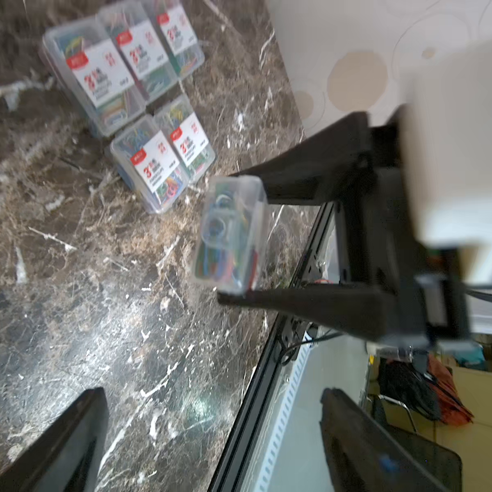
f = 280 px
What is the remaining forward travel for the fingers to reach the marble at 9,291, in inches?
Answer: 3.5in along the approach axis.
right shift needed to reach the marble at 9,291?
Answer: No.
